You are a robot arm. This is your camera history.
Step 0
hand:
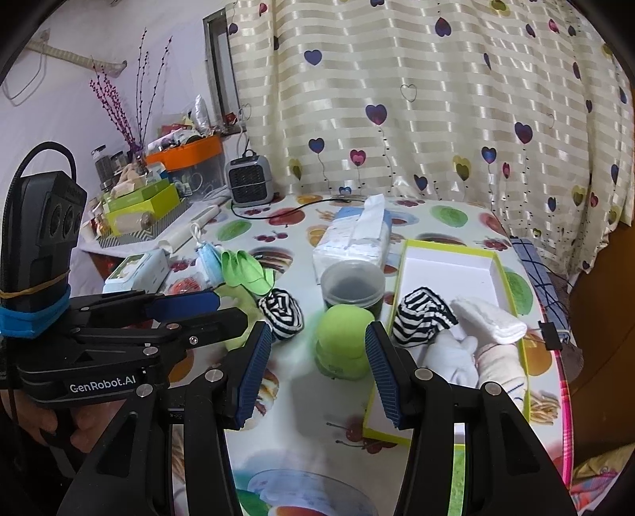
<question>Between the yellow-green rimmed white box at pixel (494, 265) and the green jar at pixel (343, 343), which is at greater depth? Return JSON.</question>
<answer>{"value": "yellow-green rimmed white box"}</answer>
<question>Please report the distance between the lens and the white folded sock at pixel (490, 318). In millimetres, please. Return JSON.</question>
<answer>{"value_mm": 178}</answer>
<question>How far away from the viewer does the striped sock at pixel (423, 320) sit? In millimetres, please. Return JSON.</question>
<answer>{"value_mm": 222}</answer>
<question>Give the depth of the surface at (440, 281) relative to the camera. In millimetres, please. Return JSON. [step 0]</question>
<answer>{"value_mm": 313}</answer>
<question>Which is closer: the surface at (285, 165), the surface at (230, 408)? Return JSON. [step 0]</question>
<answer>{"value": "surface at (230, 408)"}</answer>
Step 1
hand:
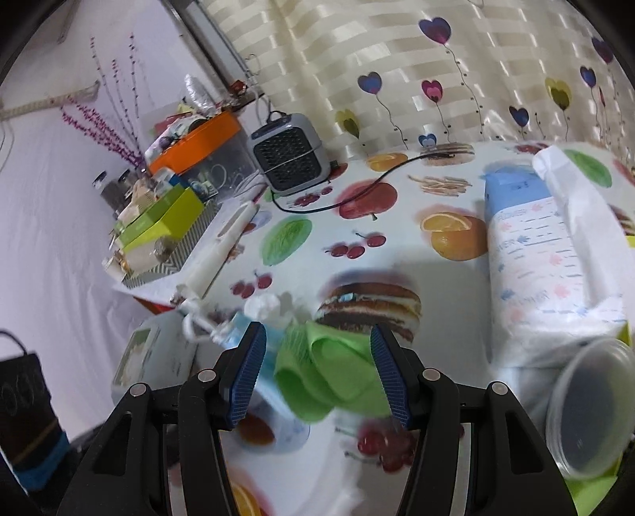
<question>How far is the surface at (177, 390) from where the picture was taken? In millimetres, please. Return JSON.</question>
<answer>{"value_mm": 70}</answer>
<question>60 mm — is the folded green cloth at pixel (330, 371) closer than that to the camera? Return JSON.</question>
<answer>{"value": false}</answer>
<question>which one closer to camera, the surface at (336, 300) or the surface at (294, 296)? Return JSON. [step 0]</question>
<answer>{"value": "surface at (336, 300)"}</answer>
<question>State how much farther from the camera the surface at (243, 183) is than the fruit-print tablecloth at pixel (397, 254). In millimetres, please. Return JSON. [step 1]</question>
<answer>{"value_mm": 419}</answer>
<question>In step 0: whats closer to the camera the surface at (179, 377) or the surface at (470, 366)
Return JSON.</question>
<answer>{"value": "surface at (470, 366)"}</answer>
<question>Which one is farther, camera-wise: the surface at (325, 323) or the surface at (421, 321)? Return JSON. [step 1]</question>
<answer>{"value": "surface at (325, 323)"}</answer>
